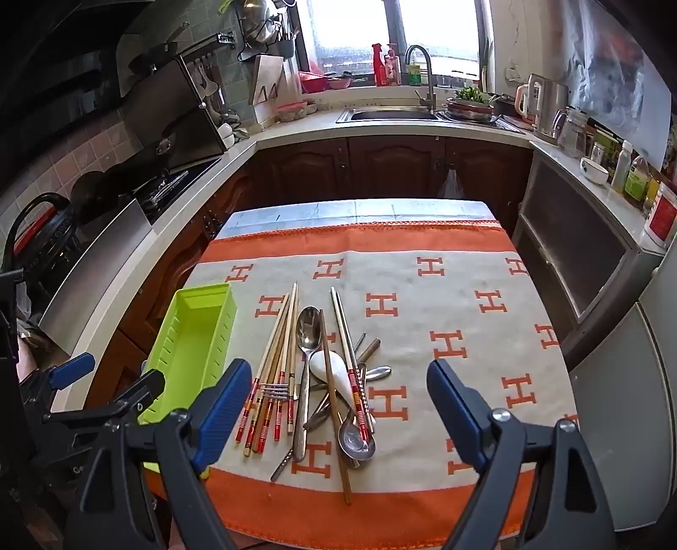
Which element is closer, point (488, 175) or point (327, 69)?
point (488, 175)

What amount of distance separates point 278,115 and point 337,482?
1407 millimetres

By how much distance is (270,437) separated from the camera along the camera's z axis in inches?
10.44

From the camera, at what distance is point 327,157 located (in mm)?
879

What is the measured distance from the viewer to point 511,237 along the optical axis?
1009mm

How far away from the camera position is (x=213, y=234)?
675 mm

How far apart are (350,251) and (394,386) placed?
0.256 meters

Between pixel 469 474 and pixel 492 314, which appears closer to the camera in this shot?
pixel 469 474

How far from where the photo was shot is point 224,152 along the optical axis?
31.71 inches

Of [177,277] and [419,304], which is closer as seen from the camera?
[419,304]

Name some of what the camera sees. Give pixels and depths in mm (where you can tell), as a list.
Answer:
- sink (394,112): 977 mm
- steel ladle spoon (358,440): 236 mm
- kettle (546,102)
- grey cabinet (593,271)
- green tray (199,339): 373 mm
- chopsticks (275,364): 329 mm

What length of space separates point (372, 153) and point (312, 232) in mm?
539

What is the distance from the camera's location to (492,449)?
0.205ft

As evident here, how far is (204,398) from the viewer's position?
8.4 centimetres

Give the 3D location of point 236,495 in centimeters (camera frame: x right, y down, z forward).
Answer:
(-12.0, 23.7, 21.3)

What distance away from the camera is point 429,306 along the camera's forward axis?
0.365 m

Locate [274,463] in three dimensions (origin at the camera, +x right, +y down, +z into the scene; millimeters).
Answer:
(-74, 197, 243)

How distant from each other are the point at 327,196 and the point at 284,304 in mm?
727
